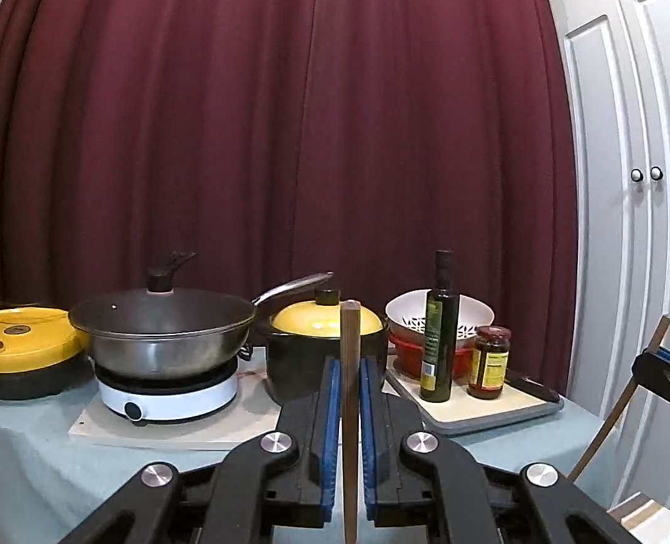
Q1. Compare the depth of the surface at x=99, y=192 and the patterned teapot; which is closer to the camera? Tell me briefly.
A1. The camera can't see the patterned teapot from here.

Q2. Is the surface at x=246, y=386 nearer to the point the photo was taken from than the surface at x=197, y=135? Write 1 for yes and 0 for no.
A2. 1

